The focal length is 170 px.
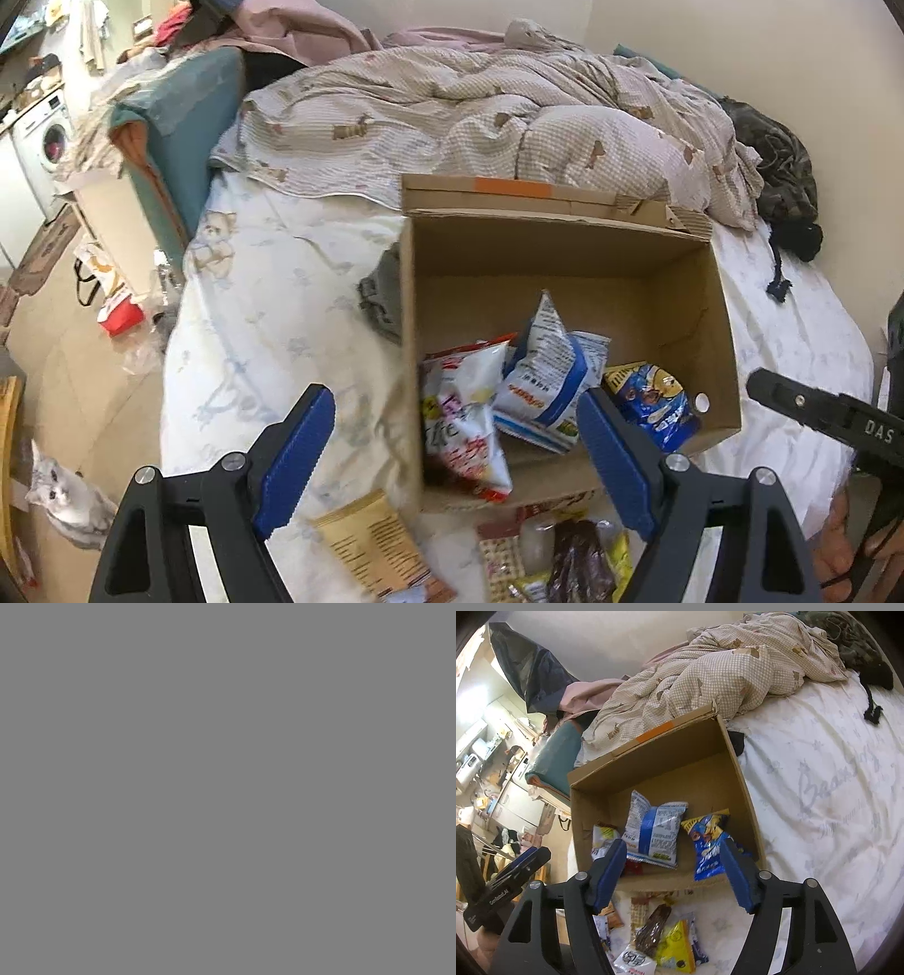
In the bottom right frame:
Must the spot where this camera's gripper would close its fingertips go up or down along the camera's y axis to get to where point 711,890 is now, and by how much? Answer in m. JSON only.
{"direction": "down", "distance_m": 0.098}

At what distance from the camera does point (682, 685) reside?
37.9 centimetres

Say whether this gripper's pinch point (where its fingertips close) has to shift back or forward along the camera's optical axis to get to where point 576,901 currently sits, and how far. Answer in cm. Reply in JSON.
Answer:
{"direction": "back", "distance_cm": 7.4}

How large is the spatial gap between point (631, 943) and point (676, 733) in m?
0.345

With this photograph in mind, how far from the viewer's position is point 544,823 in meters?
1.980

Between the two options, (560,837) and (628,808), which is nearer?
(628,808)

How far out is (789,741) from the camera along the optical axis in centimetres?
26.1

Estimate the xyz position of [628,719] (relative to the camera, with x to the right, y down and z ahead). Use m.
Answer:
(-0.169, -0.293, 0.586)

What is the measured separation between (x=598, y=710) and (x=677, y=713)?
625 millimetres

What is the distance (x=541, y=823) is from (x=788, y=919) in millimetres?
2882

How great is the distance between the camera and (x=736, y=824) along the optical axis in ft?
0.799

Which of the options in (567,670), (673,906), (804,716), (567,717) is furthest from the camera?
(567,670)

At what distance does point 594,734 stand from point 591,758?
11.9 centimetres

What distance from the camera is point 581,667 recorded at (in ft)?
3.475

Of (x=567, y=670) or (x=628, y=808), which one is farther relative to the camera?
(x=567, y=670)

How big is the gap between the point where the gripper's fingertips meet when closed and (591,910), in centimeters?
8.1

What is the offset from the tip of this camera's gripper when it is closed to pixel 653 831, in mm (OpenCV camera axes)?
(-29, 13, 120)

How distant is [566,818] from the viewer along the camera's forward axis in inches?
50.37

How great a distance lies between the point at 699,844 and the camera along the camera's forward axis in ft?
0.743

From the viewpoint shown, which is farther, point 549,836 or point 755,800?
point 549,836

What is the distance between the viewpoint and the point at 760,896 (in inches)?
2.44

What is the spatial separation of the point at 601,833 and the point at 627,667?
1.533 metres

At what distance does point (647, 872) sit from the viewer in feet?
0.935

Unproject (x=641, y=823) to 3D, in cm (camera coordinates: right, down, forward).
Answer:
(-4.7, 3.9, 25.4)

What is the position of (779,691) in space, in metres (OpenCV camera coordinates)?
(0.263, -0.263, 0.307)

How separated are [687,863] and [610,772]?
19.1cm

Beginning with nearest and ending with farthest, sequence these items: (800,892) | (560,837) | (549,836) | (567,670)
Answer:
(800,892)
(567,670)
(560,837)
(549,836)
